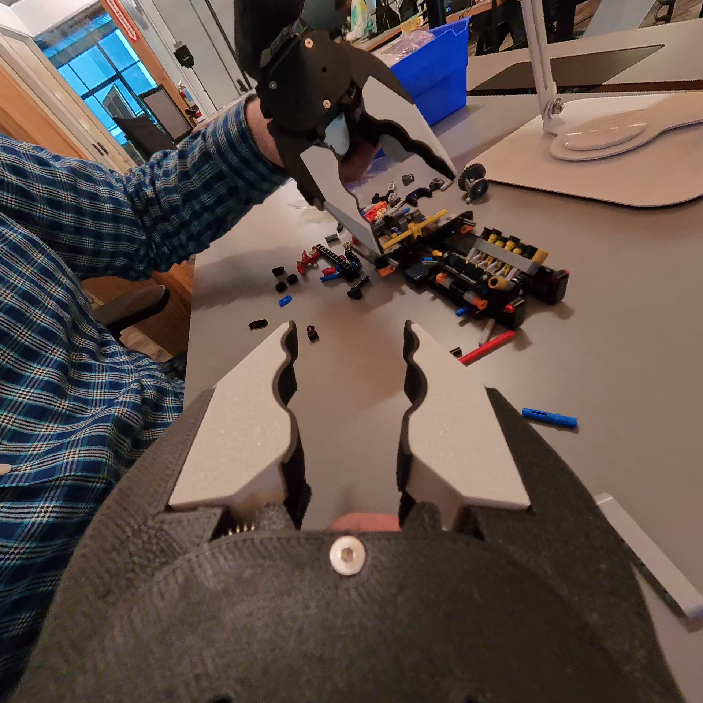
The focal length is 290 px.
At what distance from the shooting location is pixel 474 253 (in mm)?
226

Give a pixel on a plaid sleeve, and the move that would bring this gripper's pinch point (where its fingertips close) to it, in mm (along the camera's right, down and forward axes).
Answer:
(133,213), offset (-270, -156, 212)

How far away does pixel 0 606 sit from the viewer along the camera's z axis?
15.5 centimetres

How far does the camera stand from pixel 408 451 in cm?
7.2

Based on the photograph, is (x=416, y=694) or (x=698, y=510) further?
(x=698, y=510)

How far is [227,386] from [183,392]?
28.0 centimetres

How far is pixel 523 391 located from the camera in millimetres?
170

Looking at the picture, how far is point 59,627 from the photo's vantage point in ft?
0.146

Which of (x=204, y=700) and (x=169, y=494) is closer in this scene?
(x=204, y=700)

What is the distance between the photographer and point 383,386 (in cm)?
21.0

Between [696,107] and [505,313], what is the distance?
0.283 m

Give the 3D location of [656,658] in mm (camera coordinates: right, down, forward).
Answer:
(44, 44, 42)

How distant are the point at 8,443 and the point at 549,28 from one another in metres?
3.043

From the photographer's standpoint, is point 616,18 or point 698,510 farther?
point 616,18

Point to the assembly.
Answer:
(475, 262)

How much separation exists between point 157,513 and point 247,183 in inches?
14.35

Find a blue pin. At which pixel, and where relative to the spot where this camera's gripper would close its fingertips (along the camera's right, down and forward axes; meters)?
[549, 418], offset (0.102, 0.049, -0.001)

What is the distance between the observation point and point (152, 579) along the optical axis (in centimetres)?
4.9

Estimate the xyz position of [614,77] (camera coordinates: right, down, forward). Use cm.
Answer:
(32.5, -33.9, 36.4)

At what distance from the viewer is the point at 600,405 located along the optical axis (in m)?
0.151
